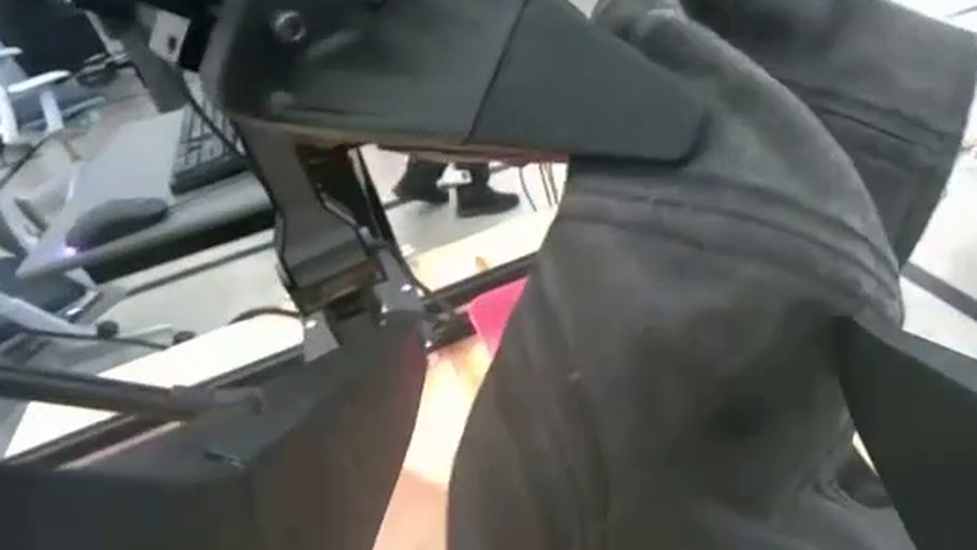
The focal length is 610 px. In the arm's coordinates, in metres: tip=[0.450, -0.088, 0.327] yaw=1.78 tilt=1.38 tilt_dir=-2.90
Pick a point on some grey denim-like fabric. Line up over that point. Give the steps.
Grey denim-like fabric: at (656, 446)
Going straight down, the gripper lands at: (637, 341)
Offset right in the image ~ 0.001 m
Offset up in the image ~ -0.011 m
Image right, in the arm's axes = (cos(yaw), sin(yaw)) = (cos(1.78), sin(1.78)) = (-0.208, 0.978)
Image up, in the arm's axes = (-sin(yaw), cos(yaw)) = (-0.978, -0.208)
Move = offset right * image right + offset up * image up = 0.001 * (-0.208, 0.978) + (-0.011) * (-0.978, -0.208) = (0.011, 0.003) m
Goal = tip + move = (0.450, -0.088) + (0.011, 0.003) = (0.461, -0.085) m
Length of the move = sqrt(0.011**2 + 0.003**2) = 0.011 m
Lined up before the move (within 0.02 m)? 0.011 < 0.02, so yes
